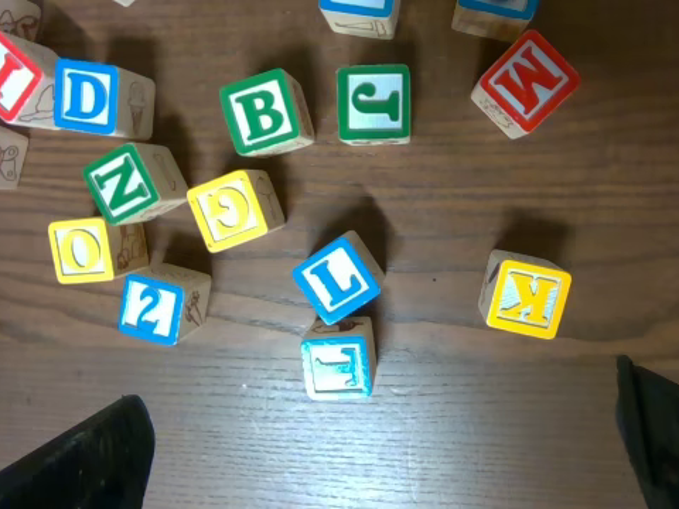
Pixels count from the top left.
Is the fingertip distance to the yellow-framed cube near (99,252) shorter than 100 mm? No
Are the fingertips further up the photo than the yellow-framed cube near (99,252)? No.
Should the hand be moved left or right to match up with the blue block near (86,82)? The blue block near (86,82)? left.
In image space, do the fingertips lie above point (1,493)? Yes.
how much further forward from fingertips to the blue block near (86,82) Still 0.141 m.
